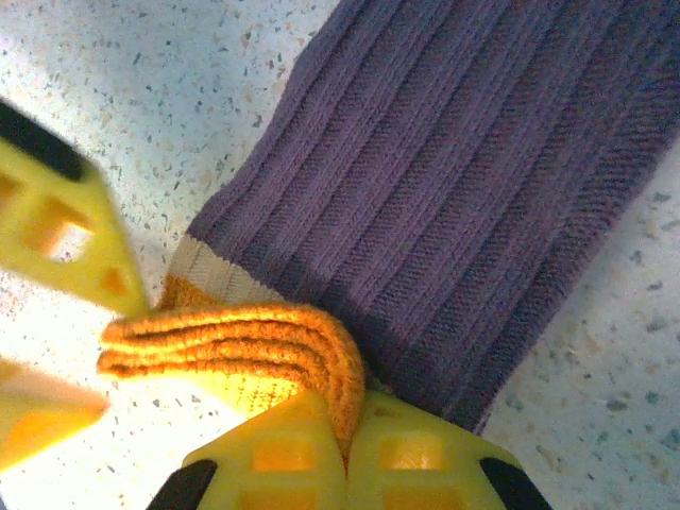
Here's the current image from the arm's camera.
Query: The point at (315,398) — depth? No need to be exact.
Result: 9 cm
Query: So how far is the point at (135,142) from the dark purple ribbed fabric sock near (468,181)? No need to be exact.
Result: 11 cm
Query: From the camera's viewpoint, is the point at (234,438) closer in than the point at (135,142)? Yes or no?
Result: yes
